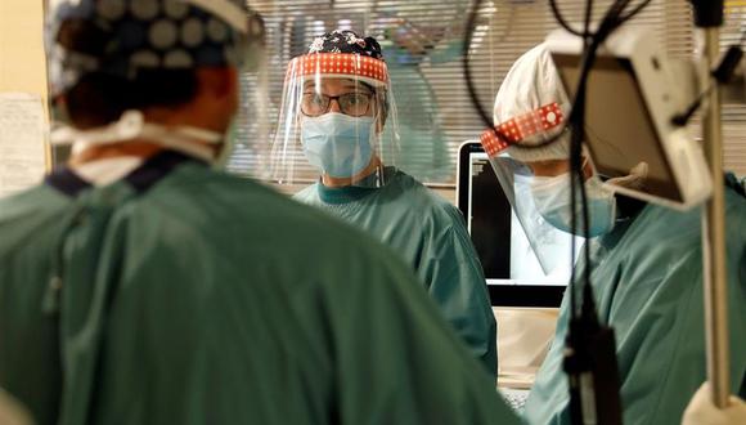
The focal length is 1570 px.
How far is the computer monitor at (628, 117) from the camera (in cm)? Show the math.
Edges: (614, 32), (686, 209)
Actual size ≈ 23.8 cm
Size in the image = √((686 - 614)² + (209 - 32)²) = 191 px
Distance from the camera = focal length · actual size / size in the image = 1570 · 23.8 / 191 = 195.6 cm
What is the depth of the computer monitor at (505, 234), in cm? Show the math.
Edges: (478, 141), (539, 307)
Actual size ≈ 34.1 cm
Size in the image = √((539 - 478)² + (307 - 141)²) = 177 px
Distance from the camera = focal length · actual size / size in the image = 1570 · 34.1 / 177 = 302.5 cm
